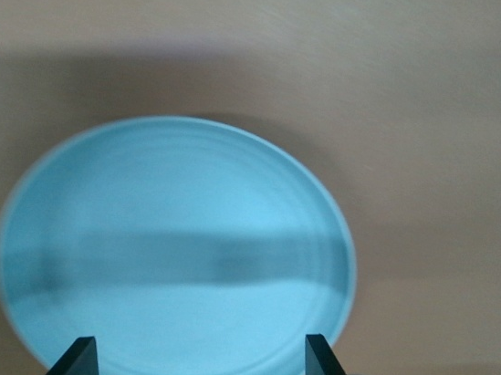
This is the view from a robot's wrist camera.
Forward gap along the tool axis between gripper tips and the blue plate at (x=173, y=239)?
5 cm forward.
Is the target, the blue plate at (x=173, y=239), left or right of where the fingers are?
That's left.
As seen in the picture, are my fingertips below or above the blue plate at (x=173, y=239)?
In the picture, the fingertips are below the blue plate at (x=173, y=239).
